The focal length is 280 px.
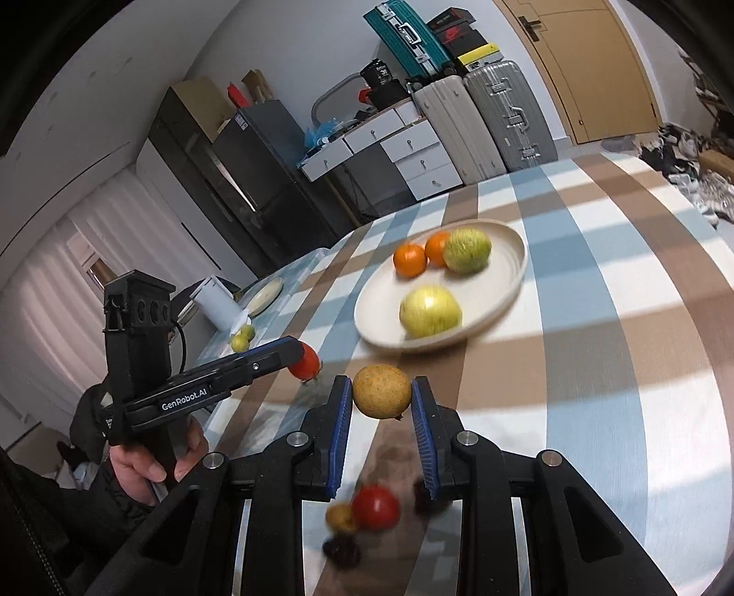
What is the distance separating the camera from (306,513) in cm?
18.7

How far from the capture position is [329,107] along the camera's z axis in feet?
6.612

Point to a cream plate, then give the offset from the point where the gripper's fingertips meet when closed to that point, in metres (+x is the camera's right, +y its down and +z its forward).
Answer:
[509, 257], offset (0.138, -0.100, 0.146)

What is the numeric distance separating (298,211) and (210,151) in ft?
4.129

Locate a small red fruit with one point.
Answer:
[306, 362]

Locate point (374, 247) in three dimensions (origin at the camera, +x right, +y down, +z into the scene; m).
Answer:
(-0.011, -0.133, 0.530)

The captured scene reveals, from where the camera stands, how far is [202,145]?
2.066m

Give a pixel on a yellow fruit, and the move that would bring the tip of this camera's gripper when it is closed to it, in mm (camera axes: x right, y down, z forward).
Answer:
(430, 311), offset (40, -41, 99)

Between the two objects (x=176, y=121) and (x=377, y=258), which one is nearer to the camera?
(x=377, y=258)

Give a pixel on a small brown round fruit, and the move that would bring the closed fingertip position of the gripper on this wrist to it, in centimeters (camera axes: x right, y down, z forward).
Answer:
(382, 391), offset (0.0, -0.5, -1.4)

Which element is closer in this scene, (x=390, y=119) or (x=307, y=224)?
(x=390, y=119)

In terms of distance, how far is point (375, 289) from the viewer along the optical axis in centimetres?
36.0

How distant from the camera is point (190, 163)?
7.500ft

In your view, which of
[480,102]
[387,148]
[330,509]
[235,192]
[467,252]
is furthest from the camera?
[235,192]

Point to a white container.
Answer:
[218, 303]

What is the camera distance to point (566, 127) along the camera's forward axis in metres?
1.687

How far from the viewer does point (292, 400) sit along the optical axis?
31.6 cm

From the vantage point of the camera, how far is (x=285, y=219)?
2.476 metres

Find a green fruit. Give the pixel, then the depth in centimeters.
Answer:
[467,251], 27.4 centimeters

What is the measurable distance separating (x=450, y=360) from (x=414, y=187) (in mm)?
1979

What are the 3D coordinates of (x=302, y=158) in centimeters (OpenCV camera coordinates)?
(-69.5, -142.1, 217.0)

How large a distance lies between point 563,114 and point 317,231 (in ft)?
8.430

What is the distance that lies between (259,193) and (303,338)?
2.474 meters
